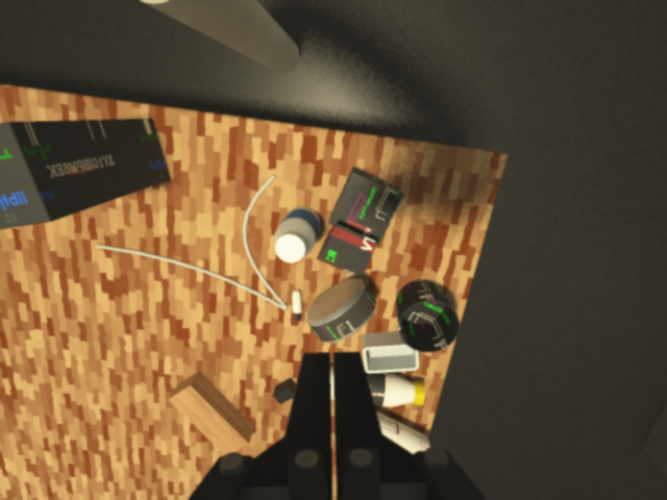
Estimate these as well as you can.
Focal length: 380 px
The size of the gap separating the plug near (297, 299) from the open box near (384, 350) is 0.088m.
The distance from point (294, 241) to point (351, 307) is 0.103m.
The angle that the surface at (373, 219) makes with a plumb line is 90°.
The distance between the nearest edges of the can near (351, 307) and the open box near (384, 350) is 0.050m.
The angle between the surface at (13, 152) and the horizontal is 0°.
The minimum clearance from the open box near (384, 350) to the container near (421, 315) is 0.010m.
